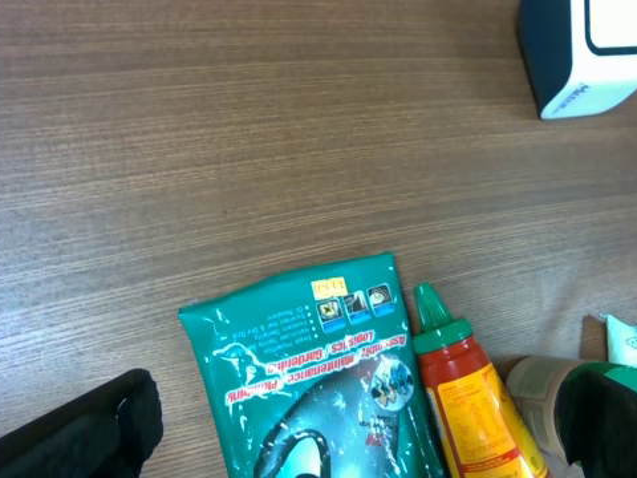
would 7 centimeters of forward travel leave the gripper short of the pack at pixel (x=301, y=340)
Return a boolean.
true
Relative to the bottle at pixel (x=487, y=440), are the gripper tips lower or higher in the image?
In the image, the gripper tips appear higher than the bottle at pixel (x=487, y=440).
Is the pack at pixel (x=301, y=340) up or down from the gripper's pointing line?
You'd move down.
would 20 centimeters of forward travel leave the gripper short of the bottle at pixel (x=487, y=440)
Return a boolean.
false
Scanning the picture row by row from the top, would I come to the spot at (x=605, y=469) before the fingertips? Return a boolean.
False.
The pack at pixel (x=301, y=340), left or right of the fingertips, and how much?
3.9 centimeters left, roughly.
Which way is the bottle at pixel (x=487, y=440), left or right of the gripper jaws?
Hmm, right.
